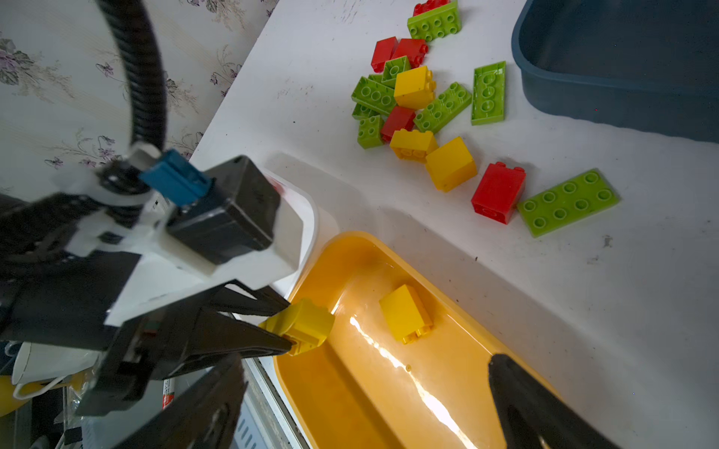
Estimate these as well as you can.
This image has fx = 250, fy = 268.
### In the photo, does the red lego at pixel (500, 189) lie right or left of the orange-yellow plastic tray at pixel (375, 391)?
right

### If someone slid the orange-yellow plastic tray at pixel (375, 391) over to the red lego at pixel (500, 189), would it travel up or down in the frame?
up

